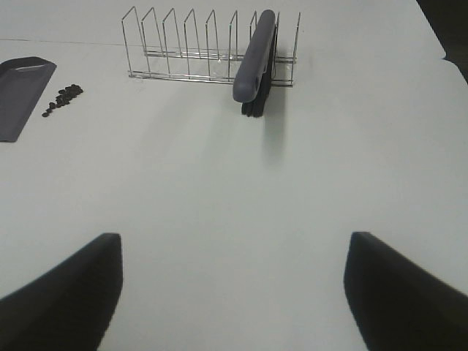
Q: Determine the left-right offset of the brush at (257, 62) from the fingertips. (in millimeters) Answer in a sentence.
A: The TCP must translate sideways to align with the brush at (257, 62), by 35 millimeters right.
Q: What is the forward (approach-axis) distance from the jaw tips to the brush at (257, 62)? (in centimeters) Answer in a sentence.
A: The fingertips would draw level with the brush at (257, 62) after a forward move of 36.0 centimeters.
